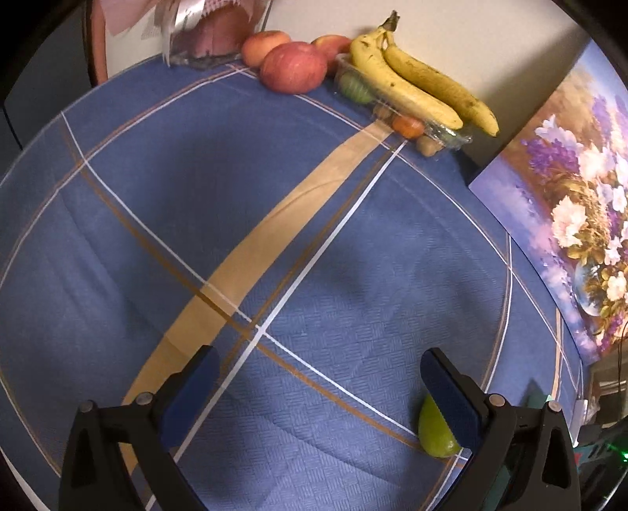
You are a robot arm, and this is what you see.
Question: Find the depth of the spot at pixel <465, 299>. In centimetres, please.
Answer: about 19.0 centimetres

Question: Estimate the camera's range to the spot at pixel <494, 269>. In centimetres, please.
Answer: about 21.9 centimetres

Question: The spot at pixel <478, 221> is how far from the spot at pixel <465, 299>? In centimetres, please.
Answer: about 11.5 centimetres

